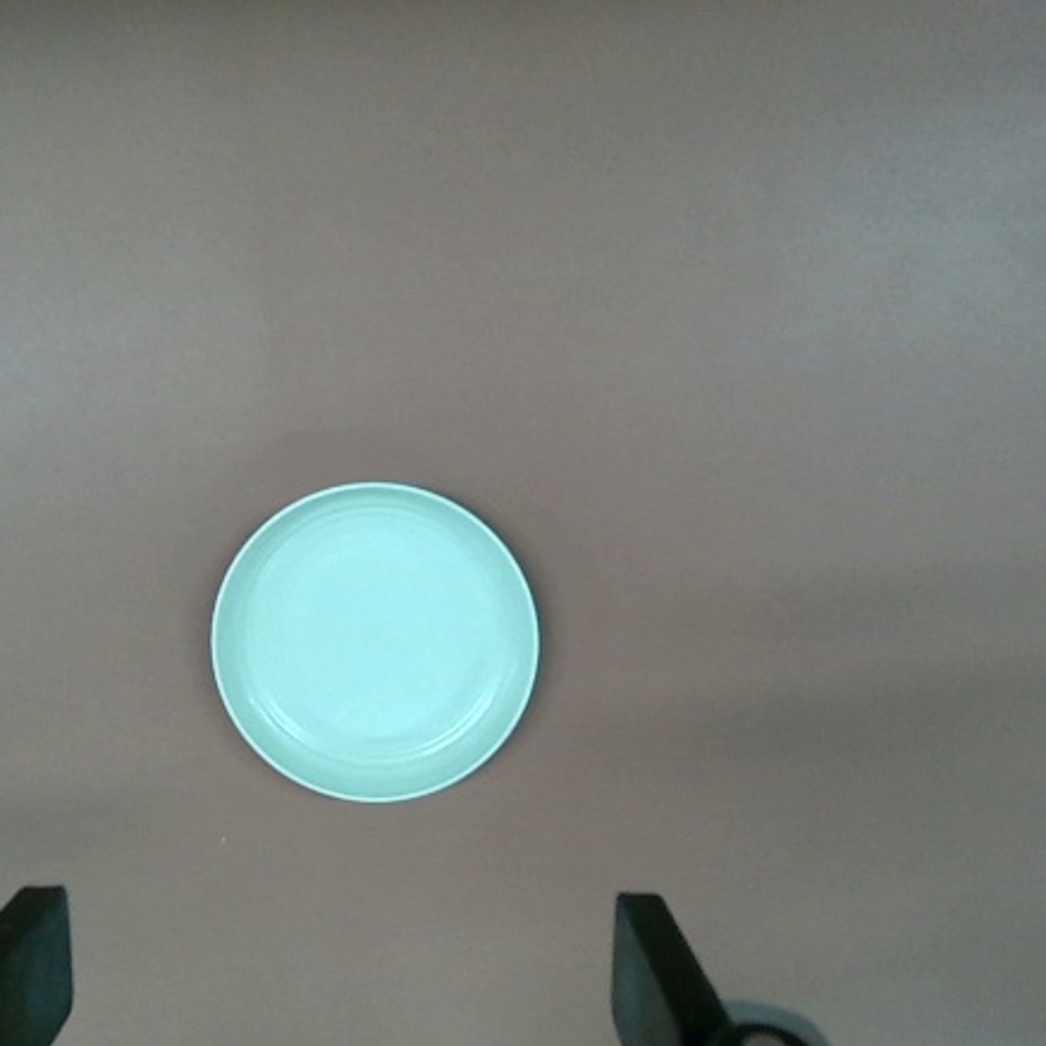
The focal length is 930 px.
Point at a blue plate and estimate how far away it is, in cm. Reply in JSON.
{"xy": [376, 622], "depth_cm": 58.0}
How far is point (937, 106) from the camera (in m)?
0.530
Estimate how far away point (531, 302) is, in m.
0.552
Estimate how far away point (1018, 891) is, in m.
0.605
